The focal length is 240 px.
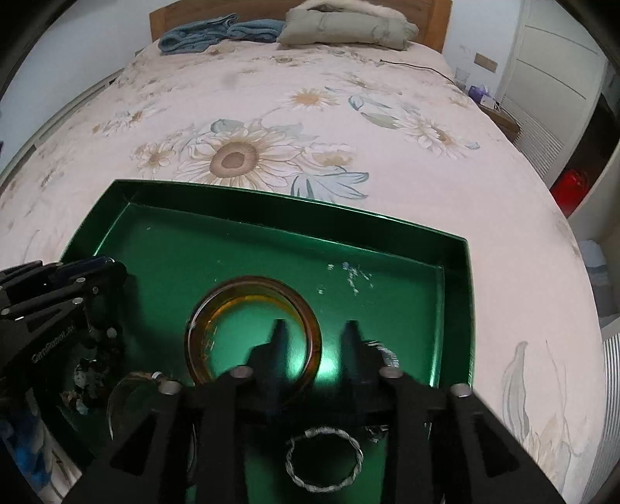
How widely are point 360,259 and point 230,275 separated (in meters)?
0.084

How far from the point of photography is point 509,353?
115 millimetres

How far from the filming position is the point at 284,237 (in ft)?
0.530

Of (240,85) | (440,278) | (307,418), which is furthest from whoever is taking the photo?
(240,85)

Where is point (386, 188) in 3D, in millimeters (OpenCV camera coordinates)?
(63, -67, 198)

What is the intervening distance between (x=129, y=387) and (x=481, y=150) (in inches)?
19.22

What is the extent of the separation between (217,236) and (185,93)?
45.9 cm

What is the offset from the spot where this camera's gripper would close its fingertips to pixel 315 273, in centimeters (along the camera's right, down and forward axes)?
(-0.1, -3.1, 2.0)

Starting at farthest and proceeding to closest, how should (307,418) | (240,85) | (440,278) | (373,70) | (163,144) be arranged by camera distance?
(373,70)
(240,85)
(163,144)
(440,278)
(307,418)

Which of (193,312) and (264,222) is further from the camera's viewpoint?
(264,222)

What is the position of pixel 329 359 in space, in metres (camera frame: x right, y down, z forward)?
(0.007, 0.052, 0.123)

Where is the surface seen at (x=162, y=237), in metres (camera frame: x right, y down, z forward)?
(-0.121, -0.021, 0.161)

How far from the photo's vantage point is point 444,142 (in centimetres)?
26.9

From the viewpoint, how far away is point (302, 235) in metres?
0.162

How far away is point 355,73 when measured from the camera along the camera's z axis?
1.447ft

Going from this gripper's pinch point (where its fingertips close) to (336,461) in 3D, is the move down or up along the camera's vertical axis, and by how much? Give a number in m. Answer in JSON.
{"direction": "down", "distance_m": 0.065}

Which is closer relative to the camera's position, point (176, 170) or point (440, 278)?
point (440, 278)

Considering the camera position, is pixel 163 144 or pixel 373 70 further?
pixel 373 70

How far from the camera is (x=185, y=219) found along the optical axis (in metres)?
0.170

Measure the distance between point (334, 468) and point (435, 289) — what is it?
4.97 inches

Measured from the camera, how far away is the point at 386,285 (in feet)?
0.480

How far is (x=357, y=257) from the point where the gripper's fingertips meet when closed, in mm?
55

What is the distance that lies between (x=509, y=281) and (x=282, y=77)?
533 millimetres

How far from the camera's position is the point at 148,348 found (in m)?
0.117

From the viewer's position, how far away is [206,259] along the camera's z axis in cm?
15.2

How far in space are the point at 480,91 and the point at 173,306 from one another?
4.898ft

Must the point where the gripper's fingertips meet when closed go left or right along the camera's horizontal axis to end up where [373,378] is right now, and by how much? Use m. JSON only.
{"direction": "right", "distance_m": 0.019}
